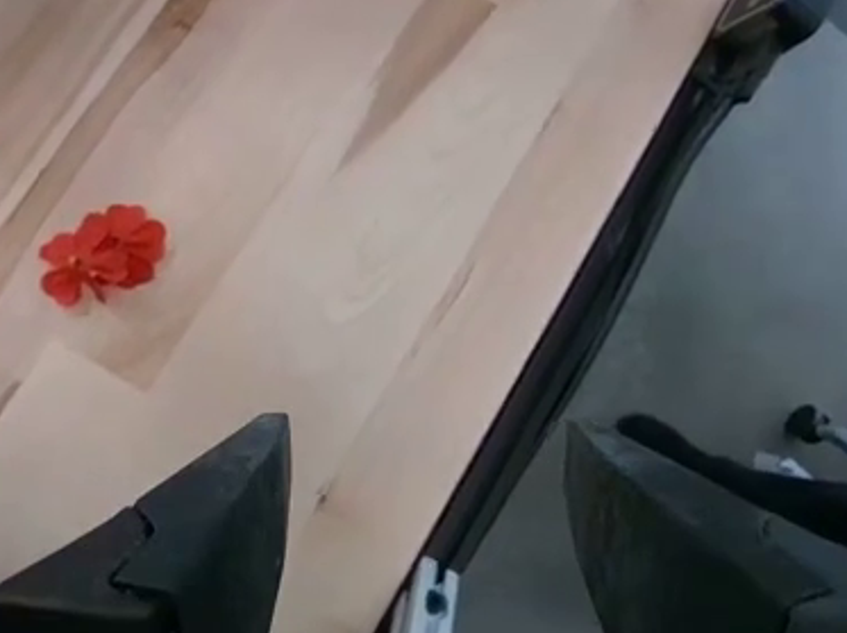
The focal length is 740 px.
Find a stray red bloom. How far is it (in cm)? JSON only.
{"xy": [105, 255], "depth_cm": 30.4}
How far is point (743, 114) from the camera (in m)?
1.360
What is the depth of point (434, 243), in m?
0.345
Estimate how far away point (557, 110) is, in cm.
36.4
